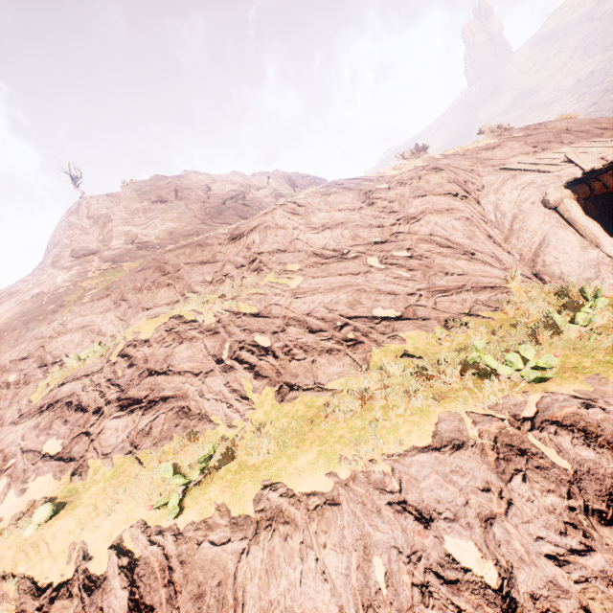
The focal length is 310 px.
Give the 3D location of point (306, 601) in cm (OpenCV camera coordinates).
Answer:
(0, 246, 256)

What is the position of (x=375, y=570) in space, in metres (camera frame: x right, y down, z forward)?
(0.58, 2.21, 2.56)

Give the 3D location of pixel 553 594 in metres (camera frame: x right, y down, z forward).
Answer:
(1.78, 2.08, 2.22)

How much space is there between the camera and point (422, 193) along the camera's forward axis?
9609mm

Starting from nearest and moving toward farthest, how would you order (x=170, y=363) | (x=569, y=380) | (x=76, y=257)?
(x=569, y=380)
(x=170, y=363)
(x=76, y=257)

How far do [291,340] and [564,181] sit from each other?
29.1 feet

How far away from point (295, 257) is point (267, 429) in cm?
600

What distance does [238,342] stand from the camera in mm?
6445

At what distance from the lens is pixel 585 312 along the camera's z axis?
4.22m

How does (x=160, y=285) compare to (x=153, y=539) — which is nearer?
(x=153, y=539)

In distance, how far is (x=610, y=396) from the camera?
288 centimetres

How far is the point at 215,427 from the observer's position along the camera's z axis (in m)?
4.90

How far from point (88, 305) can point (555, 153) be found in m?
17.5

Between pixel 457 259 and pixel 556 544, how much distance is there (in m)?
6.12

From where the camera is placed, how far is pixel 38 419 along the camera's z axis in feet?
21.4

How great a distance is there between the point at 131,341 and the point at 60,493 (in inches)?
138

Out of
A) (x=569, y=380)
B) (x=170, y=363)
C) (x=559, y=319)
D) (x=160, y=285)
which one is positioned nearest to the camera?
(x=569, y=380)

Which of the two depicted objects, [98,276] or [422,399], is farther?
[98,276]

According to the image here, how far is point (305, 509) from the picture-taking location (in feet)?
9.71

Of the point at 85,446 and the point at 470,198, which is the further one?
the point at 470,198

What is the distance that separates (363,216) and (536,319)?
6.23 m

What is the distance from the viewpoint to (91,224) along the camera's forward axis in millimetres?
28500

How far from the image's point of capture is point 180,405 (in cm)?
545
